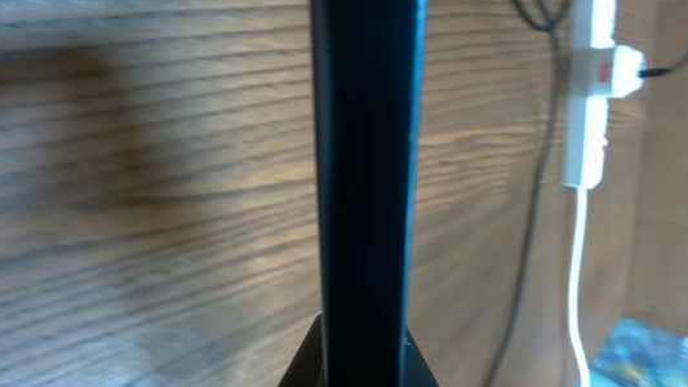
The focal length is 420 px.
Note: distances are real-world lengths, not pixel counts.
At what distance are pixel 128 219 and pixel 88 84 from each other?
0.161 ft

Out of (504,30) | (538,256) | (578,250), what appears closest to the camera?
(504,30)

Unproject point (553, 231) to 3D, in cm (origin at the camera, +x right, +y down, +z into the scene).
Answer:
(24.0, 4.4, 46.7)

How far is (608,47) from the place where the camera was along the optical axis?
0.40 meters

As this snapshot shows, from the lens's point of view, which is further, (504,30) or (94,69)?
(504,30)

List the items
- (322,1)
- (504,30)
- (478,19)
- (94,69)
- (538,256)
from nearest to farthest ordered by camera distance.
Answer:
(322,1)
(94,69)
(478,19)
(504,30)
(538,256)

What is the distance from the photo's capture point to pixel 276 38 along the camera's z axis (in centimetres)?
19.0

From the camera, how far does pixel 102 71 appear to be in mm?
146

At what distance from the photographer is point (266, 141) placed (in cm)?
19.4

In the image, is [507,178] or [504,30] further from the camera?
[507,178]

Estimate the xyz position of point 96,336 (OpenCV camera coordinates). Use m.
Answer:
(-0.090, 0.052, 0.158)

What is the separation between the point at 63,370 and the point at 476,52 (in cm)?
30.1

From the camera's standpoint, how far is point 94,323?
6.17 inches

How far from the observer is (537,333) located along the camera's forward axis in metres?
0.48

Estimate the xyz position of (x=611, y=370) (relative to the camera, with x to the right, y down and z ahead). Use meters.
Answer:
(0.588, 0.391, 0.886)

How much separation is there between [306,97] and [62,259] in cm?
12.0

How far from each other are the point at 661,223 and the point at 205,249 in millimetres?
868

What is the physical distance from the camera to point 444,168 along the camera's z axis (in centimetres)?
29.7

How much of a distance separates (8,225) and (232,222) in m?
0.08

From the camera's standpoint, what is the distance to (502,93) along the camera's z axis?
1.118 ft

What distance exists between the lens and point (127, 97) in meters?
0.15

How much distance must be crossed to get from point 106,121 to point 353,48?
13.5cm

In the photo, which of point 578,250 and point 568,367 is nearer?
point 578,250
